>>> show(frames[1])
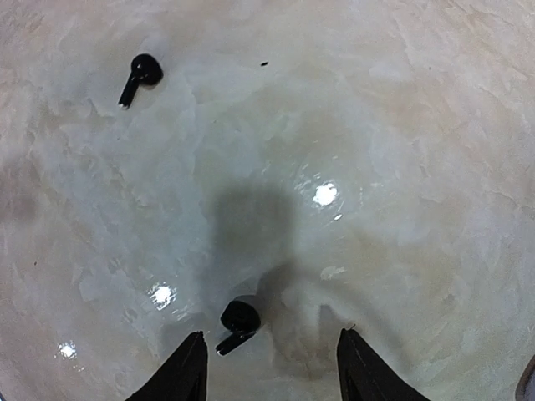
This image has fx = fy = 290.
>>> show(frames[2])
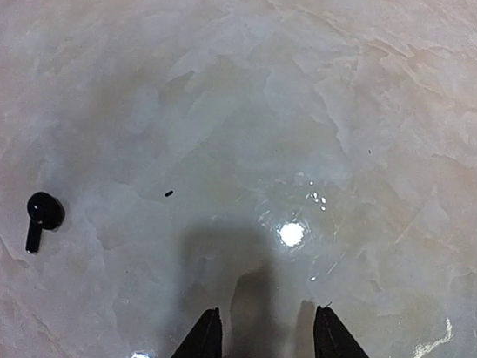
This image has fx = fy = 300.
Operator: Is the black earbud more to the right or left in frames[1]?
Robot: Left
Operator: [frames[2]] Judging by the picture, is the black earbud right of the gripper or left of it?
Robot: Left
